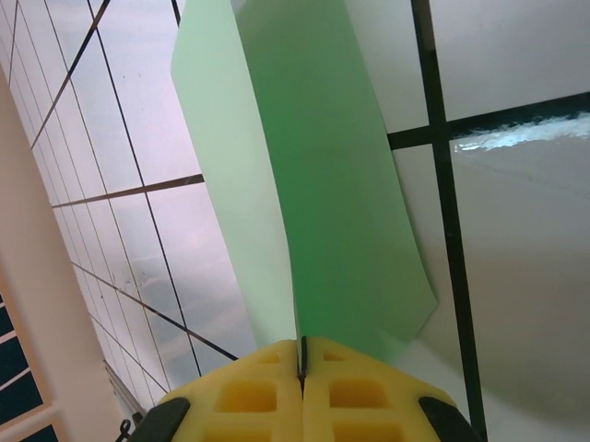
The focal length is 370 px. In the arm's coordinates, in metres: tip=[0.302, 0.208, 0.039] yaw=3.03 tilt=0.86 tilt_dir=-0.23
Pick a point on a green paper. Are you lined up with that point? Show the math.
Green paper: at (357, 281)
Where the gripper would land if lowered straight down: (366, 319)
Error right in the image ~ -0.003 m
Error up in the image ~ 0.011 m
Image right, in the arm's axes = (cos(yaw), sin(yaw)) = (cos(3.03), sin(3.03)) = (-0.994, 0.111)
Image up, in the arm's axes = (-sin(yaw), cos(yaw)) = (-0.111, -0.994)
Move = error right * image right + error up * image up = -0.003 * (-0.994, 0.111) + 0.011 * (-0.111, -0.994) = (0.002, -0.011) m
New position = tip + move = (0.302, 0.208) + (0.002, -0.011) = (0.304, 0.197) m
Length of the move = sqrt(0.002**2 + (-0.011)**2) = 0.011 m
Lined up (within 0.02 m)? 0.011 < 0.02, so yes
